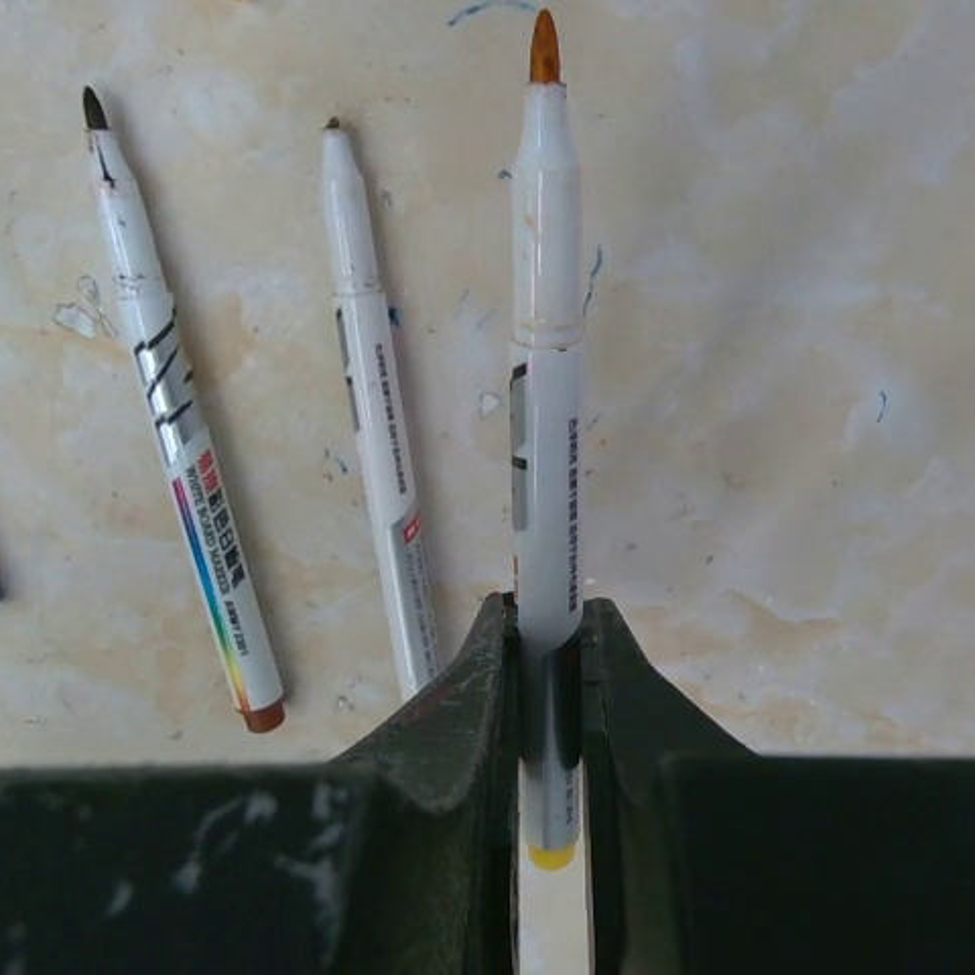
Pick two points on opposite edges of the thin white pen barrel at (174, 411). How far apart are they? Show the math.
Actual span ≈ 12.1 cm
Edge pixels: (96, 133), (258, 710)
Span in pixels = √((258 − 96)² + (710 − 133)²) = 599 px
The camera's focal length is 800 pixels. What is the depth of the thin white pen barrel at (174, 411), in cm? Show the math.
Depth = focal length × actual span / span in pixels = 800 × 12.1 / 599 = 16.2 cm
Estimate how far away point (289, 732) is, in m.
0.195
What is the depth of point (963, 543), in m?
0.182
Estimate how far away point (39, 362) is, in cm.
16.1
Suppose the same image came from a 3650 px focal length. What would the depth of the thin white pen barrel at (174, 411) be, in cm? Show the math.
Depth = focal length × actual span / span in pixels = 3650 × 12.1 / 599 = 73.7 cm
